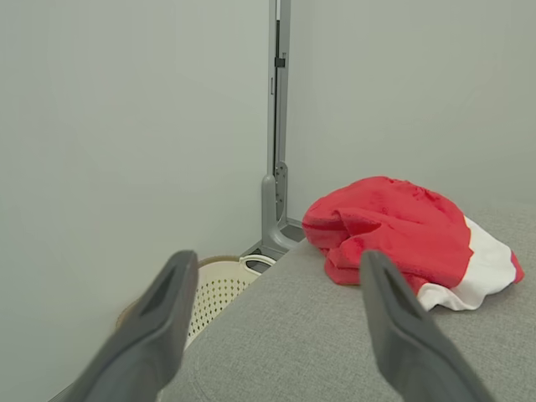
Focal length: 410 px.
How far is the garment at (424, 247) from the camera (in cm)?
36.8
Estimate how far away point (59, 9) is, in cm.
45.7
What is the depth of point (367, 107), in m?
0.893
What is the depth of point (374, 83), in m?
0.861
